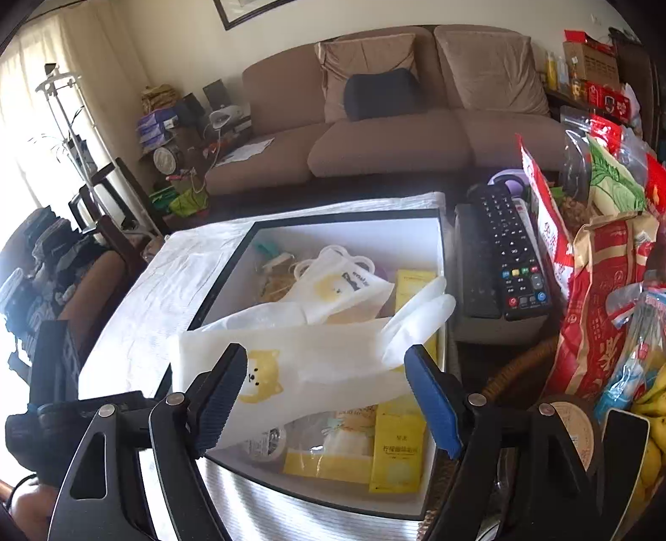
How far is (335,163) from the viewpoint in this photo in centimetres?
95.8

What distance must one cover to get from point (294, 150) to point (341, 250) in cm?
84.7

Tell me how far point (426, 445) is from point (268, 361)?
0.597 ft

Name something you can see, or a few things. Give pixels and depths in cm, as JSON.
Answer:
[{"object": "dark block", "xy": [469, 265], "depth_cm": 24.5}, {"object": "white striped cloth", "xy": [132, 315], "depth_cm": 52.8}, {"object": "black remote control", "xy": [507, 248], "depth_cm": 22.4}, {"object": "black-rimmed open box", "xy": [331, 217], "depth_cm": 37.7}]

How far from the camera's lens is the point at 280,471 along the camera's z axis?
0.707ft

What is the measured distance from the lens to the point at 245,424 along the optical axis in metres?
0.197

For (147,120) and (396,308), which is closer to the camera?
(396,308)

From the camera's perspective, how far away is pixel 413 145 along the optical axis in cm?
84.7

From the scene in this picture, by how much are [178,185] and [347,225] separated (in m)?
1.542

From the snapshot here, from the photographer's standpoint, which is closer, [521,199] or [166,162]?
[521,199]

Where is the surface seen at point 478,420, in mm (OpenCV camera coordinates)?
(46, 47, 63)

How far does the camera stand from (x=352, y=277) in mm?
341

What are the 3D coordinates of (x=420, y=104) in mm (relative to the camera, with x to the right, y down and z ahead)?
(418, -789, 1013)

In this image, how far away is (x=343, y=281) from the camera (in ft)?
1.112

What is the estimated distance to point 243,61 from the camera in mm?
1304

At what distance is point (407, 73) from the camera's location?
0.963 metres

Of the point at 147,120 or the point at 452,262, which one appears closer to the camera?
the point at 452,262

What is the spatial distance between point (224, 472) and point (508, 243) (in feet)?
1.420
